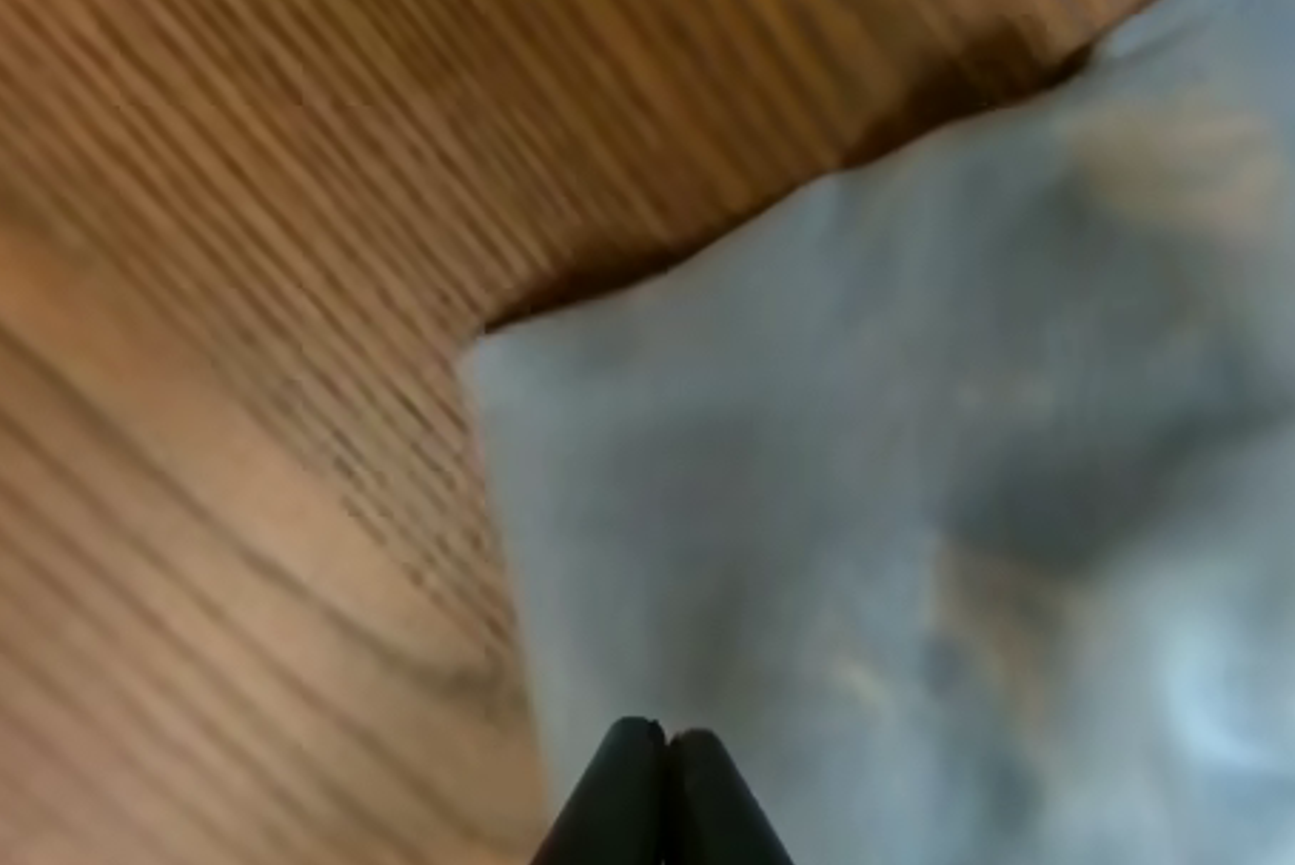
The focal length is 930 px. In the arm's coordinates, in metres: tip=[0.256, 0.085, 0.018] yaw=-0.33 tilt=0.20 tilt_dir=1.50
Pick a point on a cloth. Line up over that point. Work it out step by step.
Cloth: at (1039, 492)
Spot straight below the gripper: (674, 640)
Gap right in the picture ≈ 0.044 m
Gap up in the picture ≈ 0.022 m
Picture right, in the arm's axes = (cos(yaw), sin(yaw)) = (cos(-0.33), sin(-0.33)) = (0.946, -0.324)
Picture up, in the arm's axes = (-sin(yaw), cos(yaw)) = (0.324, 0.946)
Move = gap right · picture right + gap up · picture up = 0.044 · (0.946, -0.324) + 0.022 · (0.324, 0.946) = (0.049, 0.007) m
Target = tip + move = (0.256, 0.085) + (0.049, 0.007) = (0.305, 0.092) m
Length of the move = √(0.049² + 0.007²) = 0.049 m
Lined up to begin with (within 0.02 m)? 0.049 ≥ 0.02, so no
